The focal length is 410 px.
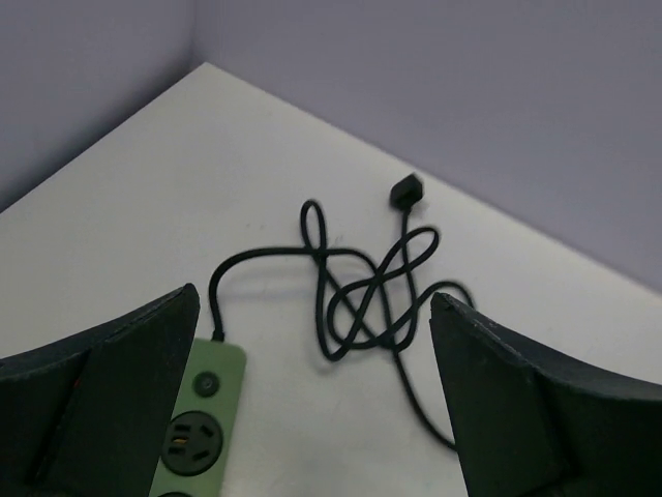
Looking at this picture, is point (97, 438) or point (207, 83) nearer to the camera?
point (97, 438)

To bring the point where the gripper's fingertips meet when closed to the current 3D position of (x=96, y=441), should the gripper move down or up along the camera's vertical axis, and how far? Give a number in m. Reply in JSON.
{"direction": "down", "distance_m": 0.023}

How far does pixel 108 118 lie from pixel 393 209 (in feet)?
1.027

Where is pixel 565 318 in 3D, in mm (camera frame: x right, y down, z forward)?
(255, 73, 435)

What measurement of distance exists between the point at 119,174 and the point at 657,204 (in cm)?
55.2

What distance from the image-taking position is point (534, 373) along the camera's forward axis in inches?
3.03

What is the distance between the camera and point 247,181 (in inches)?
16.25

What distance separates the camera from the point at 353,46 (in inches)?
16.86

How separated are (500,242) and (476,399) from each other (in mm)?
408

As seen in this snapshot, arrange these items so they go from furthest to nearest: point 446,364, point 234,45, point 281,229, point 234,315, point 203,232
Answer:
point 234,45 > point 281,229 > point 203,232 > point 234,315 > point 446,364

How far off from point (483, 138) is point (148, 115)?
0.364 metres

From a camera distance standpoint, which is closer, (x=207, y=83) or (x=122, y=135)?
(x=122, y=135)

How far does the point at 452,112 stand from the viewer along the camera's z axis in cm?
44.0

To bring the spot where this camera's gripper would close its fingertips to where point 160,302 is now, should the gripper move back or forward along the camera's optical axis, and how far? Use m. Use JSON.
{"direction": "back", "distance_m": 0.026}

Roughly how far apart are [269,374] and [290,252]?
0.098 meters

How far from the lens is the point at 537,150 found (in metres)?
0.436

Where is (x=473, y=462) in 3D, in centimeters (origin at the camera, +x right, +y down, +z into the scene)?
(3.7, 5.5, 10.4)

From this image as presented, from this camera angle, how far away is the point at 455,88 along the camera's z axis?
42.1 cm

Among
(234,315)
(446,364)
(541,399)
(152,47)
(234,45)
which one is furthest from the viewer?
(234,45)

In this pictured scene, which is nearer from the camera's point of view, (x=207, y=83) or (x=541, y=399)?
(x=541, y=399)

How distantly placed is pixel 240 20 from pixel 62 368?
47.2 cm

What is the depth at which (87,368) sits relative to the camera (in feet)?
0.271

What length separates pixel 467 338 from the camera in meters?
0.109

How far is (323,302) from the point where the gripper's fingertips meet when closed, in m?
0.179

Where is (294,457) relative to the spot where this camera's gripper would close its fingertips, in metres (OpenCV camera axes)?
(-0.019, 0.125, 0.130)

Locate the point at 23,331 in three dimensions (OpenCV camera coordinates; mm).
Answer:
(-210, 55, 275)

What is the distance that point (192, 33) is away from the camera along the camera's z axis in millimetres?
485
